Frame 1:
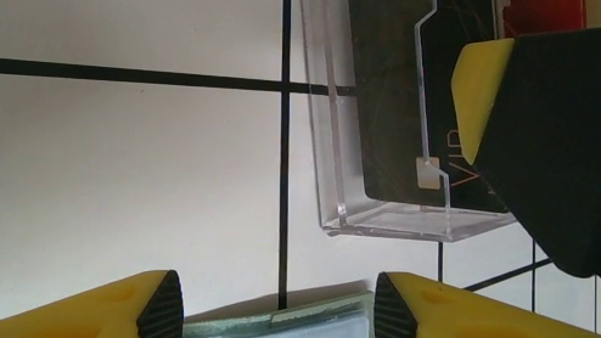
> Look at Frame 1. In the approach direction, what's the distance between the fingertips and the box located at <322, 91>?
~107 millimeters.
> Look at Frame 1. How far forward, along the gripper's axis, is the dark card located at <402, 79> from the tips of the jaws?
~98 millimeters.
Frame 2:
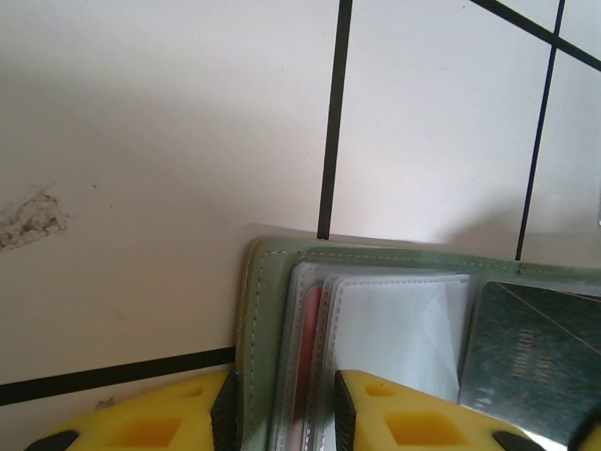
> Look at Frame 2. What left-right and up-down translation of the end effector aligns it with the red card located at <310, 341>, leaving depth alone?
6 millimeters right; 10 millimeters up.
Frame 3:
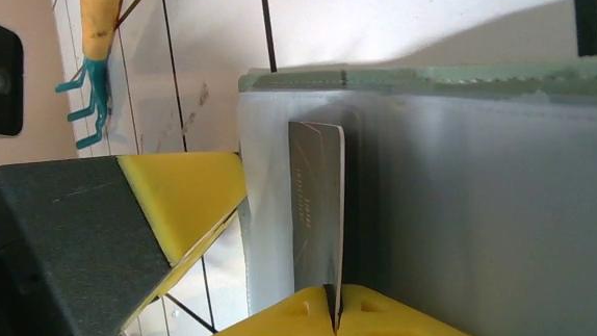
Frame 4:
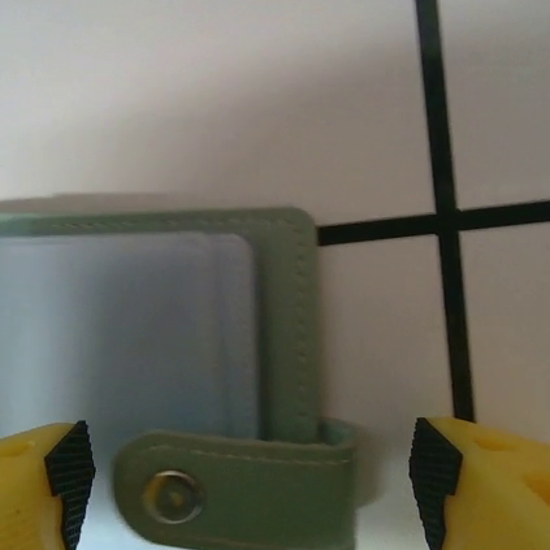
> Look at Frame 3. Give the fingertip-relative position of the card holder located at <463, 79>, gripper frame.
26 millimeters right; 49 millimeters up; 14 millimeters forward.
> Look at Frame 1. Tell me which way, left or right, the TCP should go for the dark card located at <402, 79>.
Right.
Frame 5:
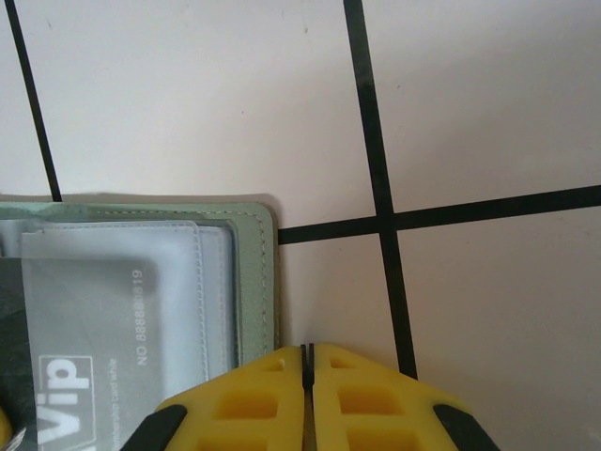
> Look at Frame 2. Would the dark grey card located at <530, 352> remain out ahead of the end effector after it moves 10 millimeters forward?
Yes.
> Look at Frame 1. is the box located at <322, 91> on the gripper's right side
Yes.
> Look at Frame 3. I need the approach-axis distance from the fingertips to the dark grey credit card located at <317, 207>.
~18 millimeters.
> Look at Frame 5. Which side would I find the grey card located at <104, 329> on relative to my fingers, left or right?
Left.
